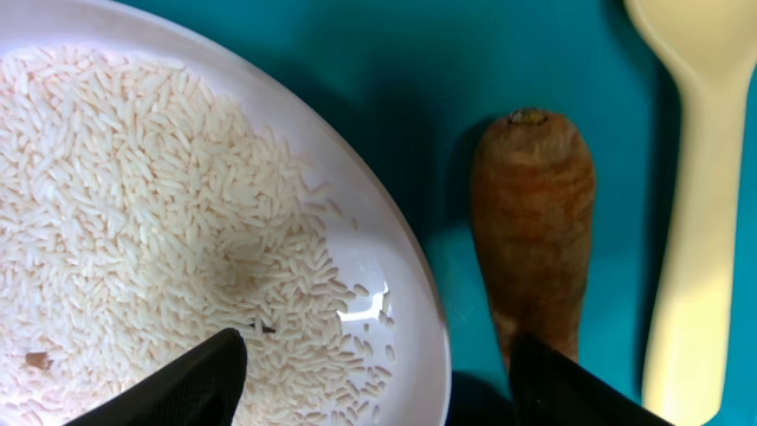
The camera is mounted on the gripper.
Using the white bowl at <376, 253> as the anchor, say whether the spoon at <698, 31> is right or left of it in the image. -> right
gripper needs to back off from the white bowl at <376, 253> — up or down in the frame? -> down
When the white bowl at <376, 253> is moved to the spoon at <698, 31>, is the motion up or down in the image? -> up
